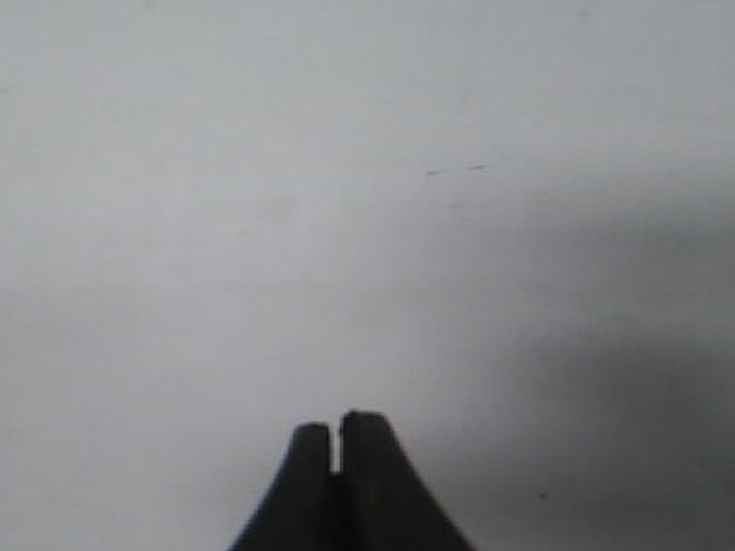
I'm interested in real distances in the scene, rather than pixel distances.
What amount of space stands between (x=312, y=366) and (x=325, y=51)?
8.6 cm

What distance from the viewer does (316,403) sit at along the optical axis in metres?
0.251

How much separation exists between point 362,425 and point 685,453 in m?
0.161

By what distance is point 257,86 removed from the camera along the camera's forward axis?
24.5 cm

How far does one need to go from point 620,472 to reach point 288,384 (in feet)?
0.300

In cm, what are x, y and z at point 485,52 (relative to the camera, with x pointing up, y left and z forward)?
(5.9, -3.1, 24.2)

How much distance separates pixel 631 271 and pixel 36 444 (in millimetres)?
170

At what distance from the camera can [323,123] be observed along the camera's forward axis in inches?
9.65

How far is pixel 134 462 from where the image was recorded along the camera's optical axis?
0.255m

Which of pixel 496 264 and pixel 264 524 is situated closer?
pixel 264 524

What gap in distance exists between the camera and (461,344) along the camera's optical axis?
9.77 inches

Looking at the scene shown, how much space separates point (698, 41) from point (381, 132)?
3.33 inches

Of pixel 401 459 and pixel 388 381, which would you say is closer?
pixel 401 459

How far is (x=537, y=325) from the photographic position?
9.72 inches

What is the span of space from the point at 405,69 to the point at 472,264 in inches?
2.17

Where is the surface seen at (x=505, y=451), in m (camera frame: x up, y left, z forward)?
(-0.047, -0.037, 0.250)

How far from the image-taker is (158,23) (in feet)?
0.804

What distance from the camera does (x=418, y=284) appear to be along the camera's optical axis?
248 millimetres

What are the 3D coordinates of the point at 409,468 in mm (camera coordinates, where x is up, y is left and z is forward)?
(-20, -4, 98)

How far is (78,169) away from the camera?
0.249m

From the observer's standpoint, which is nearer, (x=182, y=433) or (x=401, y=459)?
(x=401, y=459)
